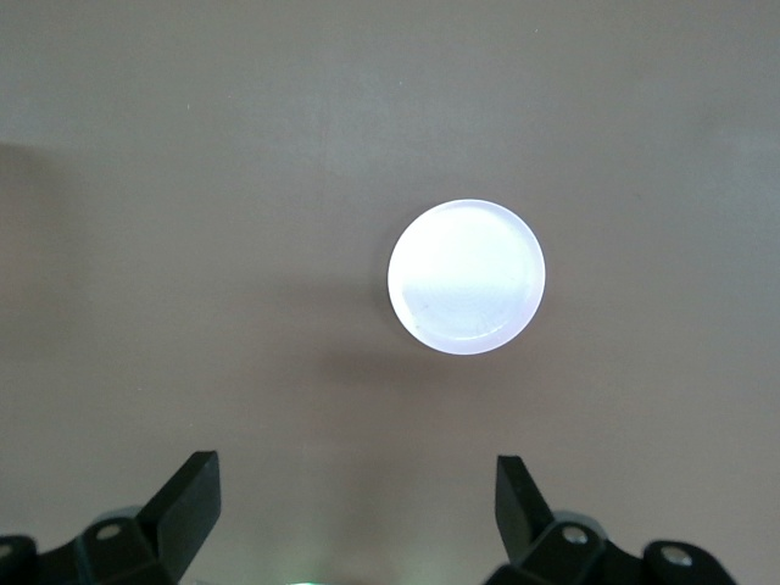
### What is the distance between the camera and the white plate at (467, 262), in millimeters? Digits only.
568

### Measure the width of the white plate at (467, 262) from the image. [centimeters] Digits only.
18

